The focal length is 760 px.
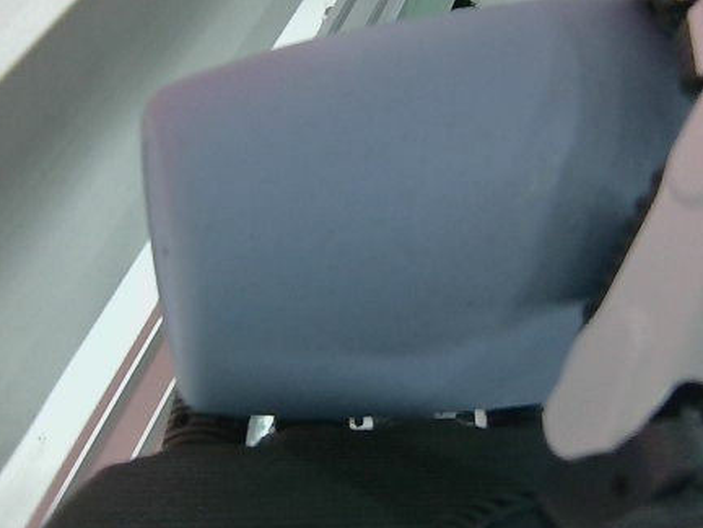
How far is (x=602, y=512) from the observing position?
7.1 cm

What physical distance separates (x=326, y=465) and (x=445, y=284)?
0.03m

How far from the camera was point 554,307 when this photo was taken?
10.5cm

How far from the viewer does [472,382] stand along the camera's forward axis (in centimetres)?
11.1

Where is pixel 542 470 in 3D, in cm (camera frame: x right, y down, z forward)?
(2.3, 2.4, 9.1)

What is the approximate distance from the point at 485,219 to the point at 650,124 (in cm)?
2.6

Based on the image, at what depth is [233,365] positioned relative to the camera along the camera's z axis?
107mm

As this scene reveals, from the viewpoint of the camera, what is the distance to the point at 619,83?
0.329ft

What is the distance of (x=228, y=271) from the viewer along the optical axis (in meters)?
0.10

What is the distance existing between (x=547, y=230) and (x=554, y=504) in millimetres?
37

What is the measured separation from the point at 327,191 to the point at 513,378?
40 millimetres

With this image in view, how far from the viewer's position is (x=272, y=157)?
99 millimetres

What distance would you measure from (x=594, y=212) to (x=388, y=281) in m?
0.03

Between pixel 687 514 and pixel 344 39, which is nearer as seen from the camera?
pixel 687 514

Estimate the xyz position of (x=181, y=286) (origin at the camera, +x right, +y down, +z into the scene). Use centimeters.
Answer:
(-2.3, 0.3, 10.3)

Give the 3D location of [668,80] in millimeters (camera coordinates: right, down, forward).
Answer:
(43, -25, 101)

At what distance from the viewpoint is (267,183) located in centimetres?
9.9

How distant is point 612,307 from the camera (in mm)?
79

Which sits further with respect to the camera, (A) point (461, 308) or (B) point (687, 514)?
(A) point (461, 308)

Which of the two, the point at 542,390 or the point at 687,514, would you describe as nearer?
the point at 687,514

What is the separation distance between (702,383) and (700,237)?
14 mm
